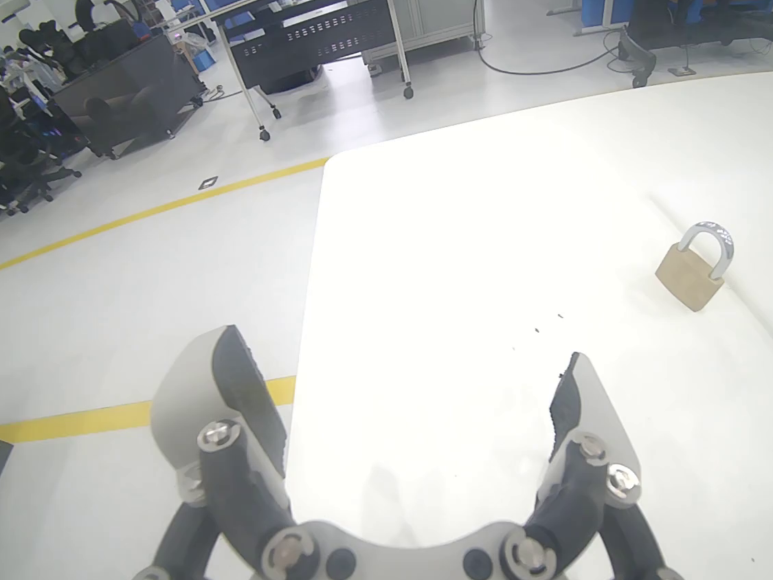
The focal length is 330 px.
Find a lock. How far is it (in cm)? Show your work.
Location: (683, 272)
Edges: (677, 243), (723, 283)
Apparent size = sqrt((723 - 677)^2 + (283 - 243)^2) = 61 px
Real size ≈ 4.4 cm
Distance from the camera = focal length * real size / apparent size = 330 * 4.4 / 61 = 23.8 cm
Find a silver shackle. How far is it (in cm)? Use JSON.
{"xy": [725, 240], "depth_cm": 22.3}
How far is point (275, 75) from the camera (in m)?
2.18
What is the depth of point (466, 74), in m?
2.34
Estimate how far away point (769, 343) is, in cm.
21.9
